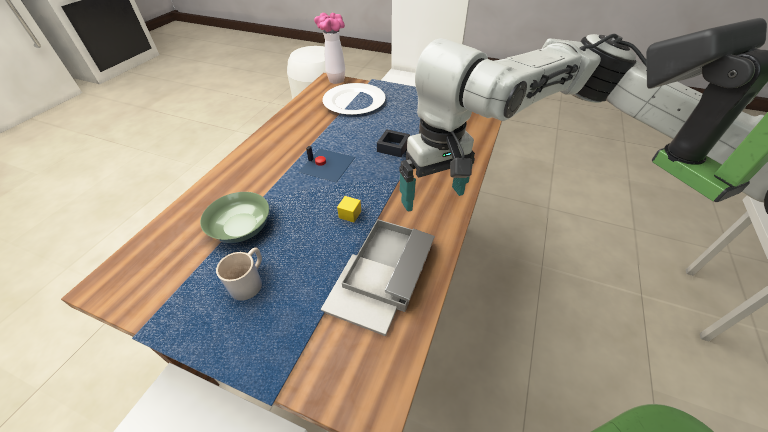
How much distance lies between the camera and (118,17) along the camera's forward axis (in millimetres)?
3188

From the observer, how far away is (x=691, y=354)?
1473 mm

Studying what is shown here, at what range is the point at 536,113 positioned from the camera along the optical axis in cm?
279.8

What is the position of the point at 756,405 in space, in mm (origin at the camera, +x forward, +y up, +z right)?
(1338, -719, 1414)

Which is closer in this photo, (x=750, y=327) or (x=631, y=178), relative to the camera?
(x=750, y=327)

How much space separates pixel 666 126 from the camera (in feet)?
1.904

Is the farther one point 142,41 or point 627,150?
point 142,41

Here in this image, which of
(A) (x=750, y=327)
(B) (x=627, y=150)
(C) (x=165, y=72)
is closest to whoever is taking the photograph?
(A) (x=750, y=327)

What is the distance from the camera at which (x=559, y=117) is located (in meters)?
2.754

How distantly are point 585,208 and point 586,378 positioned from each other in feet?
3.362

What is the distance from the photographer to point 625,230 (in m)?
1.947

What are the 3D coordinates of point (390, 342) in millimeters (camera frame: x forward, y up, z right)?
(758, -272, 14)

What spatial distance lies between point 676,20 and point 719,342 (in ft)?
8.177

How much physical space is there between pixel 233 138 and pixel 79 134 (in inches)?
46.53

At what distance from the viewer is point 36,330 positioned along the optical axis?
1571 millimetres

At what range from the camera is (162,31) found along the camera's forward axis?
162.17 inches

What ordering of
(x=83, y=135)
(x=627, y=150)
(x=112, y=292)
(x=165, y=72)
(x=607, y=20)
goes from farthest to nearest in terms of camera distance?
1. (x=165, y=72)
2. (x=607, y=20)
3. (x=83, y=135)
4. (x=627, y=150)
5. (x=112, y=292)

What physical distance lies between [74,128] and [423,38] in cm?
271.0

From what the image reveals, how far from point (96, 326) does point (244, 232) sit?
1.184 m

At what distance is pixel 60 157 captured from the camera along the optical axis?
2452 millimetres

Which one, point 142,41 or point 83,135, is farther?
point 142,41

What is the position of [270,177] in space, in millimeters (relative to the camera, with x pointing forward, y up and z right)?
(1140, 125, -367)

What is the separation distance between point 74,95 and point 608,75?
3.997 metres
